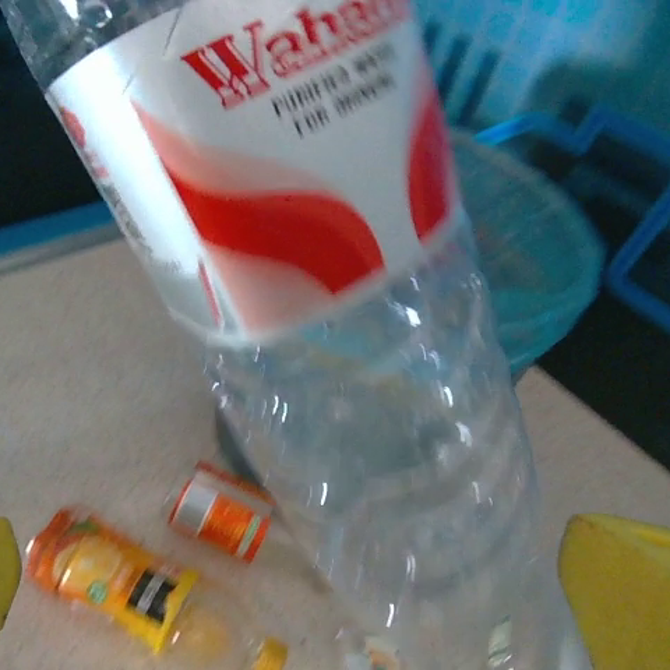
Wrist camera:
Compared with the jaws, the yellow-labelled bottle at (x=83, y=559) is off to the left.
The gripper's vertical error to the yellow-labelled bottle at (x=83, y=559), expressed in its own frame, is 24 centimeters down.
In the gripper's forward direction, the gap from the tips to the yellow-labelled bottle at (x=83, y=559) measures 21 centimeters.
